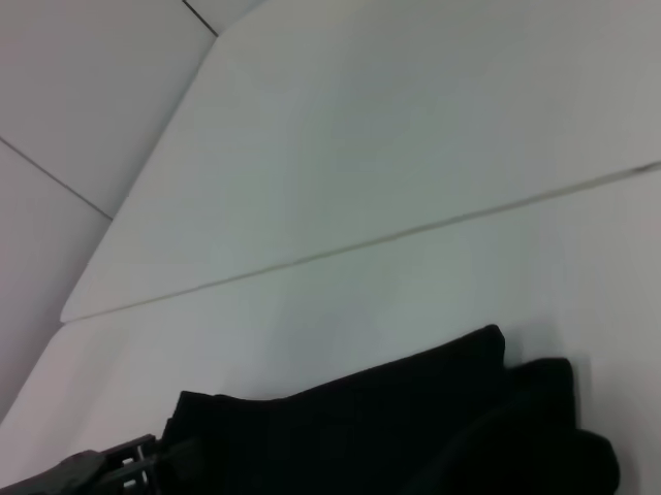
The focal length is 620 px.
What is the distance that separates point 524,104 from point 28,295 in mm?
672

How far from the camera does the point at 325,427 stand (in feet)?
1.184

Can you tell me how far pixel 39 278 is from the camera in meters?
0.831

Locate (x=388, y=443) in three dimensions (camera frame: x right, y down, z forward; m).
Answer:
(0.027, 0.101, 0.327)

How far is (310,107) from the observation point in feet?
2.196

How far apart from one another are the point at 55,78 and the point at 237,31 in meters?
0.306

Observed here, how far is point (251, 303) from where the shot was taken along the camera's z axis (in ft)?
1.681

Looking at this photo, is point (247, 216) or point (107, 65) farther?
point (107, 65)

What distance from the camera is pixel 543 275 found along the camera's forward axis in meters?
0.336

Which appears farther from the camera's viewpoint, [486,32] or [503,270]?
[486,32]

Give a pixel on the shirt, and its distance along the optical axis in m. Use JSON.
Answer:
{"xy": [392, 414], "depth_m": 0.335}

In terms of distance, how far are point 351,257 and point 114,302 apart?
1.178 feet

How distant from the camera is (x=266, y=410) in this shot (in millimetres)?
402

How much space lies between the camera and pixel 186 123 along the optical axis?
0.930 meters

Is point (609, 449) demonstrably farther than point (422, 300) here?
No

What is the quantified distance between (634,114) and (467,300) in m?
0.144

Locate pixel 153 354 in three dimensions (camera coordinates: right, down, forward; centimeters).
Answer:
(-16.6, 9.4, 57.0)

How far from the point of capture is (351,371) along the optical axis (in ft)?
1.270
